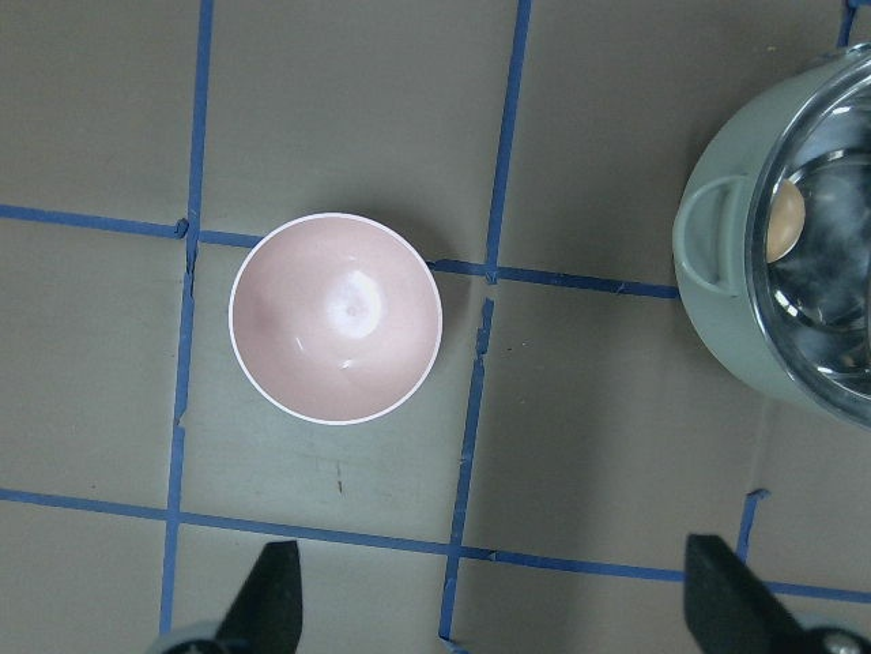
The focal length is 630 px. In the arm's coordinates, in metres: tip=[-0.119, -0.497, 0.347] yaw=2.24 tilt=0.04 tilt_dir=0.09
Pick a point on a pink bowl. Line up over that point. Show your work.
Pink bowl: pixel (336, 305)
Going straight down, the gripper lands at: (464, 340)
Error right in the picture ≈ -0.101 m
Error up in the picture ≈ 0.029 m
Picture right, in the arm's axes = (cos(yaw), sin(yaw)) = (cos(2.24), sin(2.24)) = (-0.620, 0.784)
Picture up, in the arm's axes = (-sin(yaw), cos(yaw)) = (-0.784, -0.620)
Move = error right · picture right + error up · picture up = -0.101 · (-0.620, 0.784) + 0.029 · (-0.784, -0.620) = (0.040, -0.097) m
New position = tip + move = (-0.119, -0.497) + (0.040, -0.097) = (-0.079, -0.594) m
Length of the move = √(0.040² + (-0.097)²) = 0.105 m
Lined up already (within 0.02 m)? 0.105 ≥ 0.02, so no
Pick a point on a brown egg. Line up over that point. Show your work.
Brown egg: pixel (787, 207)
Going straight down, the gripper lands at: (464, 340)
Error right in the picture ≈ 0.212 m
Error up in the picture ≈ 0.099 m
Picture right, in the arm's axes = (cos(yaw), sin(yaw)) = (cos(2.24), sin(2.24)) = (-0.620, 0.784)
Picture up, in the arm's axes = (-sin(yaw), cos(yaw)) = (-0.784, -0.620)
Move = error right · picture right + error up · picture up = 0.212 · (-0.620, 0.784) + 0.099 · (-0.784, -0.620) = (-0.209, 0.105) m
New position = tip + move = (-0.119, -0.497) + (-0.209, 0.105) = (-0.328, -0.392) m
Length of the move = √((-0.209)² + 0.105²) = 0.234 m
Lined up already (within 0.02 m)? 0.234 ≥ 0.02, so no
